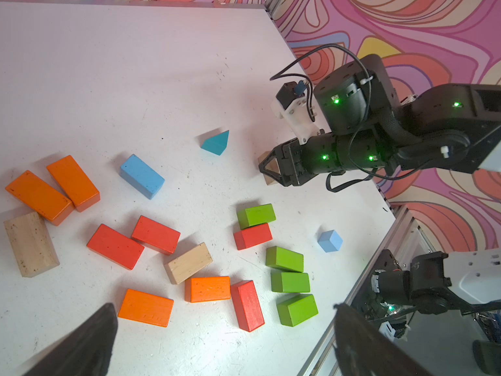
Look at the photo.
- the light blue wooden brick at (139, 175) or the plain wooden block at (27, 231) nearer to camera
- The plain wooden block.
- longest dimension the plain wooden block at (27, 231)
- 62 mm.
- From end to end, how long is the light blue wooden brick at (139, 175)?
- 60 mm.
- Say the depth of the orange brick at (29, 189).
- 248 mm.
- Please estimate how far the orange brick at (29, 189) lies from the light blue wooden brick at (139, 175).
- 123 mm.
